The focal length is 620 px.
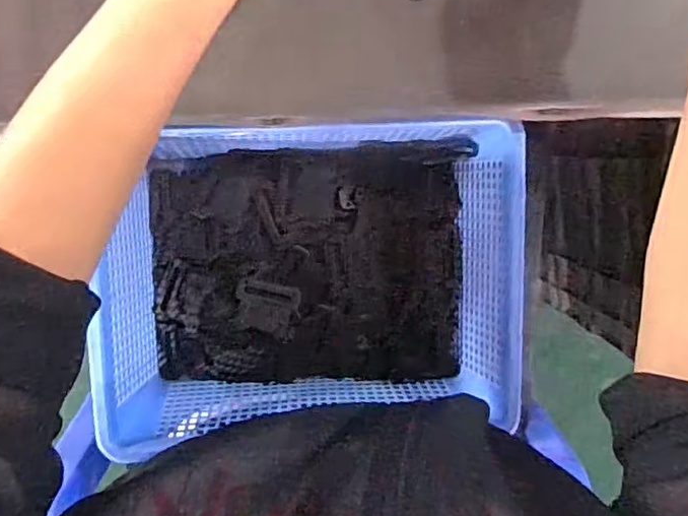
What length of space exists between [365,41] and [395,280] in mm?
201

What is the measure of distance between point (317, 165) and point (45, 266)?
0.245 metres

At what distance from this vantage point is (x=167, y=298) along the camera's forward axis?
1.654 ft

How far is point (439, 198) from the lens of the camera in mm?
502

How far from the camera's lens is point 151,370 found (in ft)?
1.690

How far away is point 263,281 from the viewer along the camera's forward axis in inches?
19.70

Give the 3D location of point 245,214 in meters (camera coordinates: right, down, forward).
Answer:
(-0.080, -0.035, 0.488)

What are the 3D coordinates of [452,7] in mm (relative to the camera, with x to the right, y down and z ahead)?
(65, -153, 377)

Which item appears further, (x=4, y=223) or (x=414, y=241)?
(x=414, y=241)

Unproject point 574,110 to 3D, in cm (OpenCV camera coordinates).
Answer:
(14.5, -9.4, 39.4)

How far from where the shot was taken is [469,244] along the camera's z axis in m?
0.505

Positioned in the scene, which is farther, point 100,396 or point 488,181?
point 488,181

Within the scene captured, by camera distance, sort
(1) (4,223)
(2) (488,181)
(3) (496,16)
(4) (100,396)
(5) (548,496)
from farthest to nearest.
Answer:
(2) (488,181), (4) (100,396), (3) (496,16), (5) (548,496), (1) (4,223)

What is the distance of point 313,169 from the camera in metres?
0.481

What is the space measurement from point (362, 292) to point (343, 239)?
0.046 metres

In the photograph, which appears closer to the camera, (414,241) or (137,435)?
(137,435)

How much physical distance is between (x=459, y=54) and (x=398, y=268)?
0.183m

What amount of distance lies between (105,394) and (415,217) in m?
0.268

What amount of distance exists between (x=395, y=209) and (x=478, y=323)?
113 millimetres

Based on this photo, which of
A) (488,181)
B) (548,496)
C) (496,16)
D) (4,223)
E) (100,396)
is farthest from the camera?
(488,181)

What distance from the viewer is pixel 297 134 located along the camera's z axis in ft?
1.429

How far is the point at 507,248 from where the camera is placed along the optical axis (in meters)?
0.448

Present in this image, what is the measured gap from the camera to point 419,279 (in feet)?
1.677
